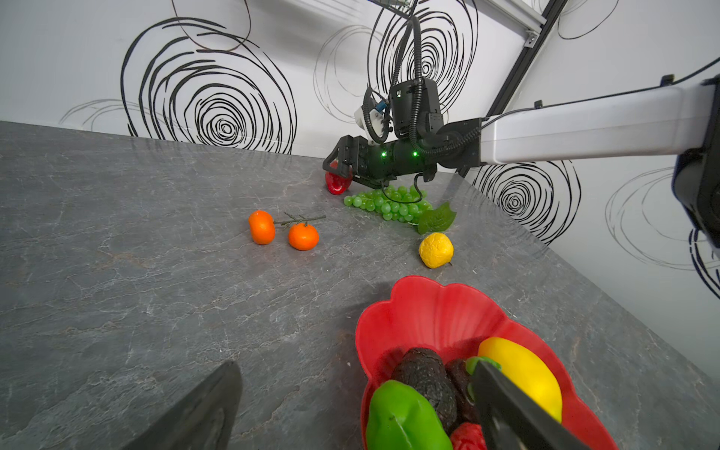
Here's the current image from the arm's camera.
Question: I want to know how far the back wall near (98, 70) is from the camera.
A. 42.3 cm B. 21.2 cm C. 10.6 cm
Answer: A

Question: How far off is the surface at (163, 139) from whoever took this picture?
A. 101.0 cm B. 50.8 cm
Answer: B

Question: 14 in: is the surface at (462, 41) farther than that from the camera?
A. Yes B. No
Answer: A

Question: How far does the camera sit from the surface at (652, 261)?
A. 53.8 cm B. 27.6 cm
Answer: A

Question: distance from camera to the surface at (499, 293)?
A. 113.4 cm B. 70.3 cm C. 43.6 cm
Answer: C

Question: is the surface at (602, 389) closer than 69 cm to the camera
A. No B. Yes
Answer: B

